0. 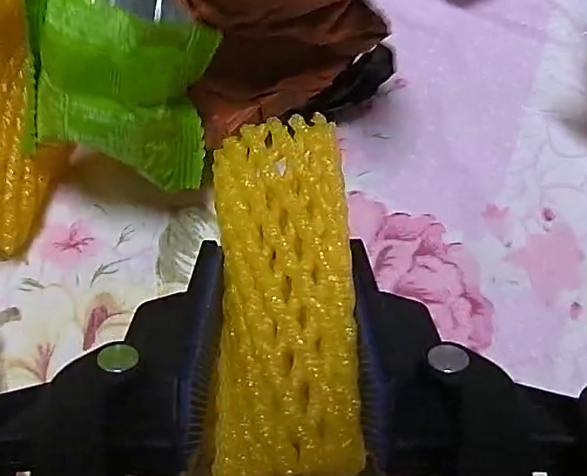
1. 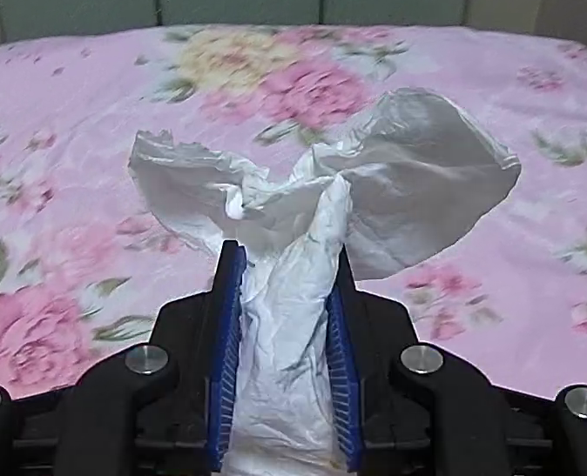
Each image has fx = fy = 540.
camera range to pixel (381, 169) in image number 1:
11.2 cm
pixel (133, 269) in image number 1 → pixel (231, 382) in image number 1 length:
20.0 cm
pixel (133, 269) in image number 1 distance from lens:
27.8 cm
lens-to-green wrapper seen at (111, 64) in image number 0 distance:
10.9 cm
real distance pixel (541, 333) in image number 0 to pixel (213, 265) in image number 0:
9.8 cm
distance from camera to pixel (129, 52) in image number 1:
41.4 cm
